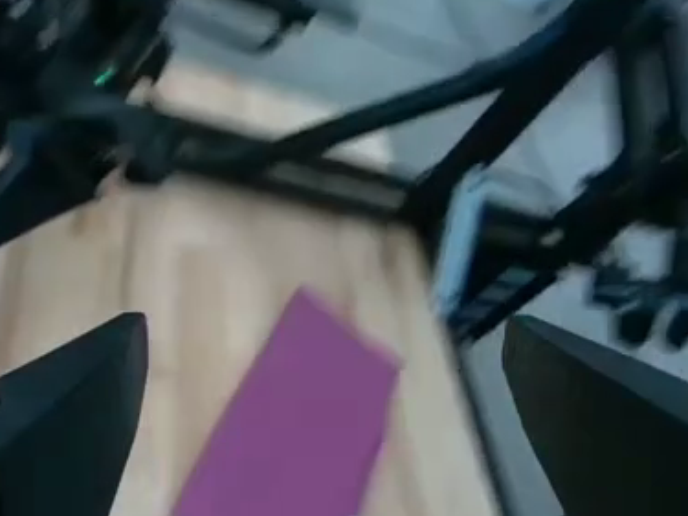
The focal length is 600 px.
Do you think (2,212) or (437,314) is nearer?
(2,212)

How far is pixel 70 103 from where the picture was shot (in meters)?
0.266

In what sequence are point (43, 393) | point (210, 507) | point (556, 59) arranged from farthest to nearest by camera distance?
point (556, 59), point (210, 507), point (43, 393)

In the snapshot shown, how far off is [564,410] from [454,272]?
0.549 m

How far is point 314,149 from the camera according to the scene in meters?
0.587

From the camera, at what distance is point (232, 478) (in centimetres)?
38.8

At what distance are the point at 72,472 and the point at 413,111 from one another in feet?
1.778

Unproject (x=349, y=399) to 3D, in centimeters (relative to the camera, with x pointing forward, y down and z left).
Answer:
(47.2, 11.0, -0.2)

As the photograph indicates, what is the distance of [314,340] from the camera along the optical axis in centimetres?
48.6

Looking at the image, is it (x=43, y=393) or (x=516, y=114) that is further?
(x=516, y=114)

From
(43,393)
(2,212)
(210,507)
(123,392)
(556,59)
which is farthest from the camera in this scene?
(556,59)

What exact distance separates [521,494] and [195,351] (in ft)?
0.975

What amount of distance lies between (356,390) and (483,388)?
0.151m

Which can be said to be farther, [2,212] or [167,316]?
[167,316]

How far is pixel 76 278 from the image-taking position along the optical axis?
419 mm

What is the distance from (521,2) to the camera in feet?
10.030

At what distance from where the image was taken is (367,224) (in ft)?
2.020

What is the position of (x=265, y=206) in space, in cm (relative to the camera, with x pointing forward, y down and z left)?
(55.8, -4.9, 7.6)

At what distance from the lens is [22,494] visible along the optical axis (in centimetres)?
6.1

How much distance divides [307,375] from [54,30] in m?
0.301

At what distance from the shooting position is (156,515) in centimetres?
36.4

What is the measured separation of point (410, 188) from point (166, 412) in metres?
0.382

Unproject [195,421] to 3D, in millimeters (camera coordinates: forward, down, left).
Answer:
(408, 114, 104)
